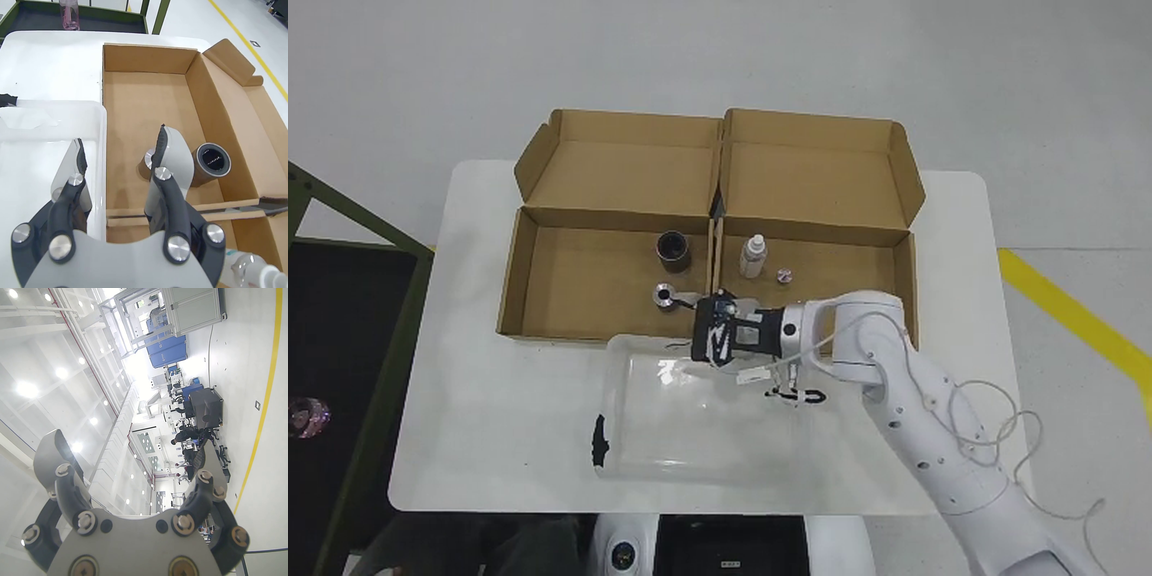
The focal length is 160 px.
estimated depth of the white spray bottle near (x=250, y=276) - 14.9 cm
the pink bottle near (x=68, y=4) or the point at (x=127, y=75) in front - the point at (x=127, y=75)
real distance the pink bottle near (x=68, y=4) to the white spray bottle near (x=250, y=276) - 88.8 cm
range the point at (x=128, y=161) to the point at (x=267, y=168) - 25.3 cm
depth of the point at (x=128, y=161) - 28.3 cm
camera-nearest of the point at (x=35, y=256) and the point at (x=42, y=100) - the point at (x=35, y=256)
